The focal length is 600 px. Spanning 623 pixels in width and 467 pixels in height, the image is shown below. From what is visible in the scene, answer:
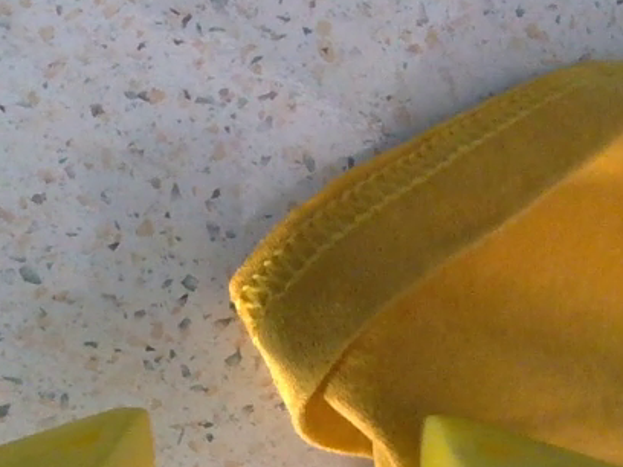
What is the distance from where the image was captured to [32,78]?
0.102m

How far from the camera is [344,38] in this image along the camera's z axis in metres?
0.115

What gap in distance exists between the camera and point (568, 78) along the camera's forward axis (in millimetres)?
115

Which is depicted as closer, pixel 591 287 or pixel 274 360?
pixel 274 360

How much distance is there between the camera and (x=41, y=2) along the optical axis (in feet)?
0.332

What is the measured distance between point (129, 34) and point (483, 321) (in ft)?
0.279

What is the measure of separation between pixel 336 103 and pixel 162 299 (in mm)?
50

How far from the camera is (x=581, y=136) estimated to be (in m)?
0.104

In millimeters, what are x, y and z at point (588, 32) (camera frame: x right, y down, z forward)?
(59, -43, 128)

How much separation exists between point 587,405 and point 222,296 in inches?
2.95

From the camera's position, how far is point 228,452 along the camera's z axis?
11.6cm

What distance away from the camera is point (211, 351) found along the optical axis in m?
0.114

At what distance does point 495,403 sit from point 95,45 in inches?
3.90

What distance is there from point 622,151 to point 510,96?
27mm

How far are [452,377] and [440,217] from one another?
3.1 cm

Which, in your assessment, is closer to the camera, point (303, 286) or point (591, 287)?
point (303, 286)

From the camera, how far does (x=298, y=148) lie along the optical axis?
11.5cm

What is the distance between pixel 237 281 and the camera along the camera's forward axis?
0.356 ft

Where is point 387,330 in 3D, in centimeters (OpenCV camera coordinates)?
(1.4, 1.8, 10.9)

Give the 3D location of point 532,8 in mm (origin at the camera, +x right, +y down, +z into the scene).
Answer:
(45, -47, 124)

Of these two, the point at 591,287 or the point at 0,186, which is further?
the point at 591,287
